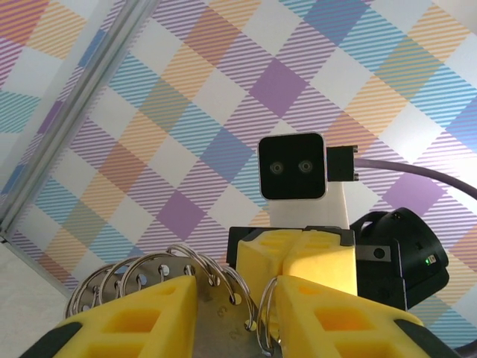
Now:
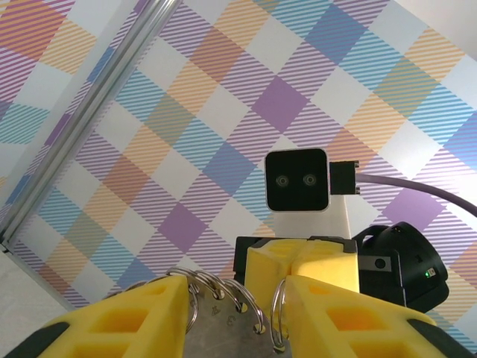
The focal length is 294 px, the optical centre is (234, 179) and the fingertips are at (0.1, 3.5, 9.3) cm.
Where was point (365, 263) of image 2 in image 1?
[363, 253]
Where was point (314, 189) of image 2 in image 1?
[311, 176]
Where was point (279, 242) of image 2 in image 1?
[272, 233]
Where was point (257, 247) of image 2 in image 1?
[249, 240]
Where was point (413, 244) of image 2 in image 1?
[413, 230]
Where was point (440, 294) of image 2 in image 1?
[439, 281]
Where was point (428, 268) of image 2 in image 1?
[428, 255]
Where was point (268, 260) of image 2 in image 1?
[259, 256]
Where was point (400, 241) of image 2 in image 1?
[400, 227]
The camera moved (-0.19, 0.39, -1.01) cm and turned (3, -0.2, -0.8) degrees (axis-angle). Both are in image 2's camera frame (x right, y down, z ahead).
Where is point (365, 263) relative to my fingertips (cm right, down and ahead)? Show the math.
Match in image 1: (363, 253)
Lens distortion: small
Without the rotation = (363, 253) rotated by (-3, 0.2, 0.8) degrees = (365, 272)
Shift in y = 272 - 263 = 9 px, too small to triangulate
Estimated depth ≈ 17.9 cm
Right of the camera = (x - centre x) * depth / focal length = (365 - 234) * 17.9 / 294 = 8.0 cm
Down from the camera = (y - centre y) * depth / focal length = (263 - 179) * 17.9 / 294 = 5.1 cm
From the fingertips = (right, down, depth) - fingertips = (8.0, 5.1, 17.9) - (0.1, 3.5, 9.3) = (7.9, 1.6, 8.6) cm
If I closed now, would that point be between the fingertips? no
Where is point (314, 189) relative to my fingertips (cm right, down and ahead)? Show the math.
Match in image 1: (311, 176)
Lens distortion: small
Without the rotation = (311, 176) rotated by (-3, 0.2, 0.8) degrees = (312, 192)
Shift in y = 192 - 189 = 3 px, too small to triangulate
Estimated depth ≈ 19.2 cm
Right of the camera = (x - centre x) * depth / focal length = (314 - 234) * 19.2 / 294 = 5.2 cm
Down from the camera = (y - centre y) * depth / focal length = (189 - 179) * 19.2 / 294 = 0.7 cm
From the fingertips = (right, down, depth) - fingertips = (5.2, 0.7, 19.2) - (0.1, 3.5, 9.3) = (5.1, -2.8, 9.9) cm
If I closed now, would that point be between the fingertips? no
